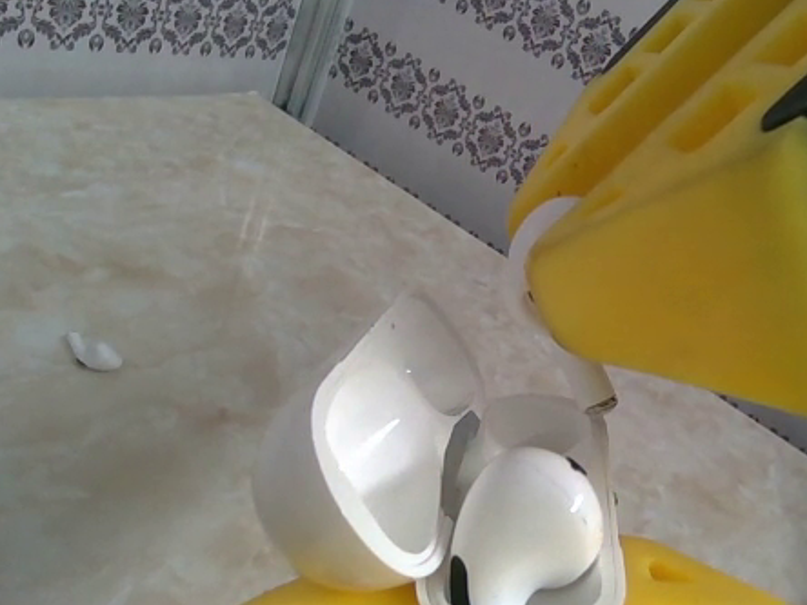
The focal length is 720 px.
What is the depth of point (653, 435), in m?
0.556
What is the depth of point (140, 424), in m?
0.349
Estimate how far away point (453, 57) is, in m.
0.757
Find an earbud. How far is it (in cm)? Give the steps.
Location: (529, 527)
Endpoints: (457, 521), (599, 553)
Apparent size = sqrt((599 - 457)**2 + (553 - 521)**2) = 146 px
Real size ~ 1.5 cm
Depth = focal length * real size / apparent size = 720 * 1.5 / 146 = 7.4 cm
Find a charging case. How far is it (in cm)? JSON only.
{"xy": [360, 478], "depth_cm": 7.1}
